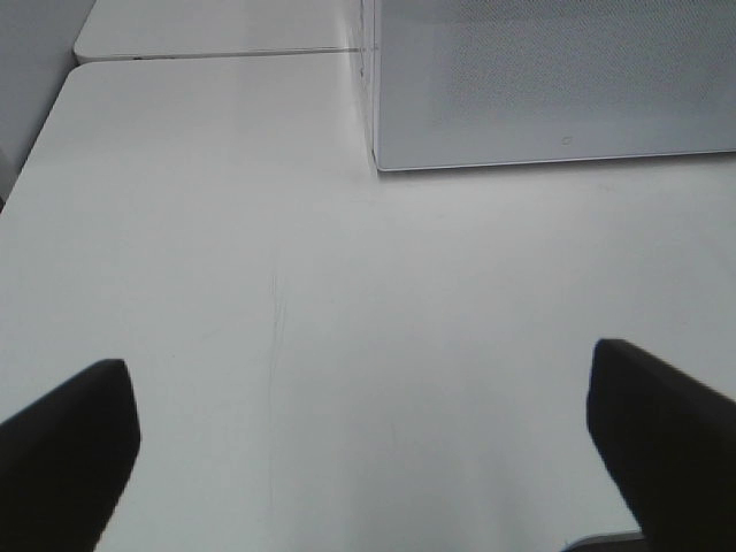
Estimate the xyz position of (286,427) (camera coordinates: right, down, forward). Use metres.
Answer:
(-0.053, 0.119, 0.383)

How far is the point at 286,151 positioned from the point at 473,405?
31.7cm

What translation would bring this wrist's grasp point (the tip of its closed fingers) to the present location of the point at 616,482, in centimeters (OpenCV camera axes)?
(5.0, 1.4, -0.7)

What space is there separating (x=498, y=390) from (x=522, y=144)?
23.5 centimetres

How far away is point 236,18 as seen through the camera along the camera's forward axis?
75.5 cm

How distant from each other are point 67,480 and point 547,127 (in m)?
0.486

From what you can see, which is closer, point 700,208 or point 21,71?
point 700,208

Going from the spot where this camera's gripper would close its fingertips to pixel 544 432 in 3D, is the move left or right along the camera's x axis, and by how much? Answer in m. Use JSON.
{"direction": "right", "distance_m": 0.118}

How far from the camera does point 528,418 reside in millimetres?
385

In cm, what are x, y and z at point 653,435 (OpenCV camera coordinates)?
(5.0, 3.2, 9.9)

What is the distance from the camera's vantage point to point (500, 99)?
0.482 m

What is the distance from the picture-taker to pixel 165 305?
1.479 feet

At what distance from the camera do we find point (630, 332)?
0.427 m

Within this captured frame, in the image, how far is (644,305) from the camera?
1.455 ft

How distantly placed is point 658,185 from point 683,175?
0.031m

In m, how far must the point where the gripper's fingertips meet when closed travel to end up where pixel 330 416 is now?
0.280

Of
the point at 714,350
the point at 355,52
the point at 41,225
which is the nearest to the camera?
the point at 714,350

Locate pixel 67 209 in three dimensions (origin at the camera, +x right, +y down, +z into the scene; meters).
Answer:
(-0.273, -0.038, 0.524)

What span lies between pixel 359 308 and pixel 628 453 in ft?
1.125

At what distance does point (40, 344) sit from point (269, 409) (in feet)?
0.607

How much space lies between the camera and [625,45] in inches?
17.83

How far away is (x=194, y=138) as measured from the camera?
590mm

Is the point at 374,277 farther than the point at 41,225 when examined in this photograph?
No

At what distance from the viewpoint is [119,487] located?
0.370 ft

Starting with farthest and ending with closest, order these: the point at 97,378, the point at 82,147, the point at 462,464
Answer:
the point at 82,147, the point at 462,464, the point at 97,378

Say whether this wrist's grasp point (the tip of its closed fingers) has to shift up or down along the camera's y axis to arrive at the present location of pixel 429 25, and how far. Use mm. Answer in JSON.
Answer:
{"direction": "up", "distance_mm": 199}
